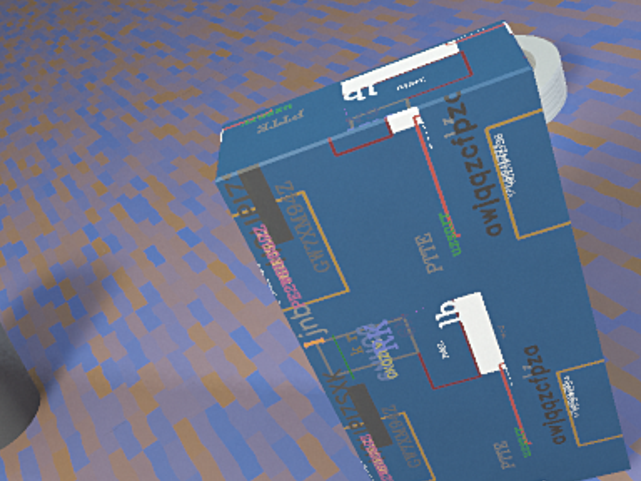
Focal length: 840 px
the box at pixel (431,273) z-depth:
26 cm
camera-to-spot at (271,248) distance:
25 cm
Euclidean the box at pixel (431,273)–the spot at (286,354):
19 cm
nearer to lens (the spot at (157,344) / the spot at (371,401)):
the spot at (371,401)
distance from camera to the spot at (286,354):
44 cm
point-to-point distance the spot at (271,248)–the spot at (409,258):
4 cm
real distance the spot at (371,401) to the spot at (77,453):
21 cm
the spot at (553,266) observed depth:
26 cm
